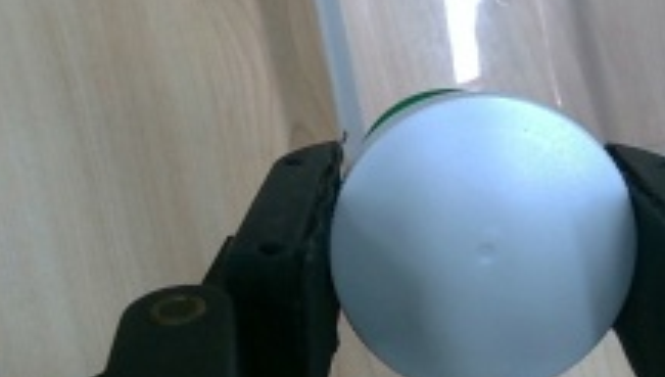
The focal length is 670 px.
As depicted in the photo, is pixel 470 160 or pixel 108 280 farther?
pixel 108 280

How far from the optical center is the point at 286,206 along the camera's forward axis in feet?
0.279

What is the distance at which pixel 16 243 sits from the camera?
0.882ft

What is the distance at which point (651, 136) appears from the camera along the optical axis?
0.852 feet

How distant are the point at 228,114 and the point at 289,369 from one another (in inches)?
7.71

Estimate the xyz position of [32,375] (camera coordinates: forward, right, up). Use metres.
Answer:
(0.271, -0.112, -0.070)

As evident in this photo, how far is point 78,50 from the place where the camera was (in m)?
0.265

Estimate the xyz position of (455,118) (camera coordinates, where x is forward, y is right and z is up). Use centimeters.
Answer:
(8.4, 1.6, 0.9)

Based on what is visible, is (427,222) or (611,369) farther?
(611,369)

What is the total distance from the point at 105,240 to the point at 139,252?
0.013 m

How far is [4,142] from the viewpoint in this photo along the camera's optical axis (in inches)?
10.52

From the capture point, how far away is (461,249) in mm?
84

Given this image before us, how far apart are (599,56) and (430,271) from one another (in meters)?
0.208

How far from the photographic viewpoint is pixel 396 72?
10.28 inches

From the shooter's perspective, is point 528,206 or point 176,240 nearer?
point 528,206

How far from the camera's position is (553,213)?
83mm

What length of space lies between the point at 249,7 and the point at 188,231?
0.295 ft

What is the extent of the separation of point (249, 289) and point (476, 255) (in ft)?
0.094

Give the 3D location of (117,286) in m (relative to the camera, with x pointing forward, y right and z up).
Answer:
(0.269, -0.081, -0.037)

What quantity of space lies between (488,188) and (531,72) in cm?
19.3

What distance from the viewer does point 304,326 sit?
7.6 cm
